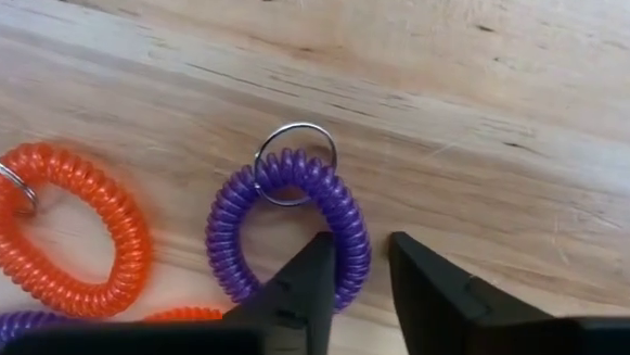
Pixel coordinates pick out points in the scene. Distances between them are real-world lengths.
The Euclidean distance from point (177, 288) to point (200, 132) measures 48 mm.
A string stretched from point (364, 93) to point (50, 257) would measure 103 mm.
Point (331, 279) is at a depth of 85 mm.
